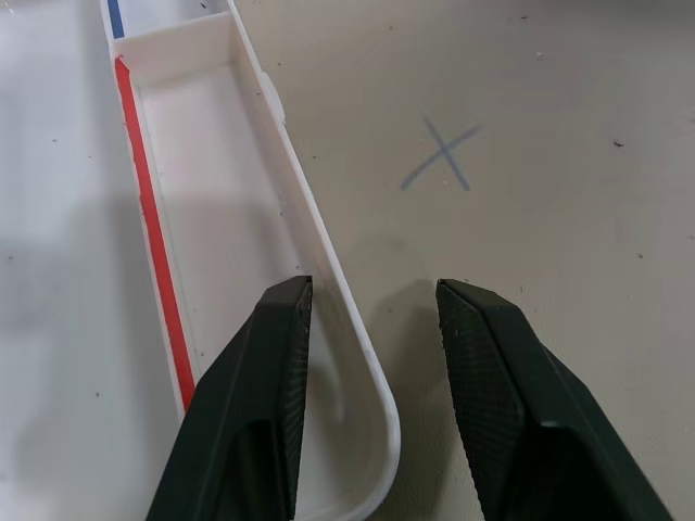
**How far from the camera would you say the blue cross at x=444, y=149 is in m?**
0.127

**Give me the depth of pixel x=556, y=301. In m, please.**
0.105

**Depth of pixel x=594, y=307 from the viewer in m?**
0.104

**What is the direct line distance between pixel x=91, y=462 and the blue cross at x=444, y=149 in m?**
0.124

**Tell me how far into the scene pixel x=585, y=284 sits, measured from the camera. In m, please.**
0.107

